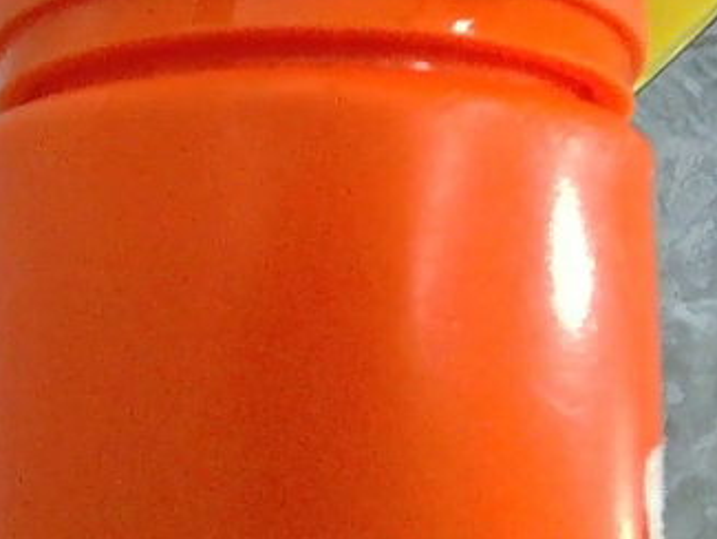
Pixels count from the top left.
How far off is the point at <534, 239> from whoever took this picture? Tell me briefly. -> 4.8 cm from the camera.
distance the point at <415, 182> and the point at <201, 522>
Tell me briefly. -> Around 2.1 cm.
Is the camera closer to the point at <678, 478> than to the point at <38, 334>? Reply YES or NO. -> NO
